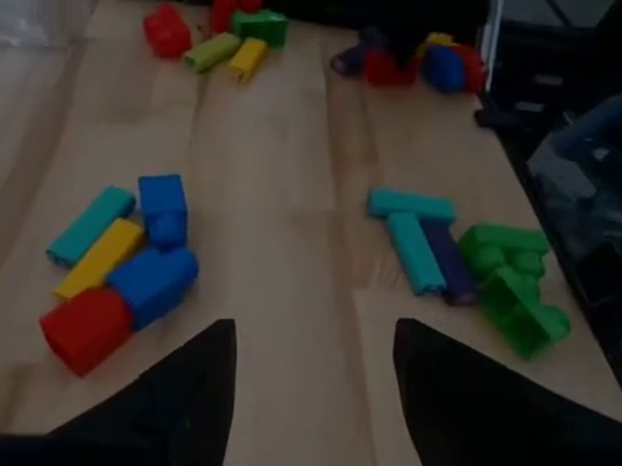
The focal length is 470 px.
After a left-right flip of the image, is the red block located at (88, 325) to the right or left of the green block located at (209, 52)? Right.
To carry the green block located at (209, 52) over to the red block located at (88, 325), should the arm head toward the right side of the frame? No.
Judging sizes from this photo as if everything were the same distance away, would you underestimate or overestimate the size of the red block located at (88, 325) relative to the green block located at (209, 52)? Overestimate.
